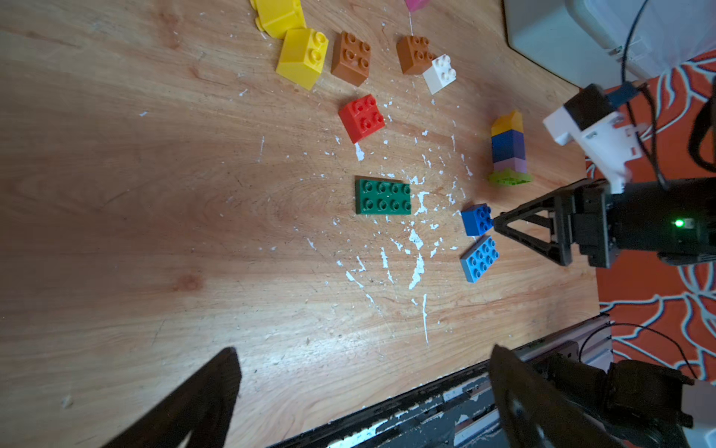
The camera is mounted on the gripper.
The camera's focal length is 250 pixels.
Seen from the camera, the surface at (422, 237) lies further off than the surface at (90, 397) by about 14.6 centimetres.
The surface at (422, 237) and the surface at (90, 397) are 27.9 centimetres apart.
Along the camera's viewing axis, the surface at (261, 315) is 19.4 centimetres out.
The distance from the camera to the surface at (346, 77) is 24.7 centimetres.
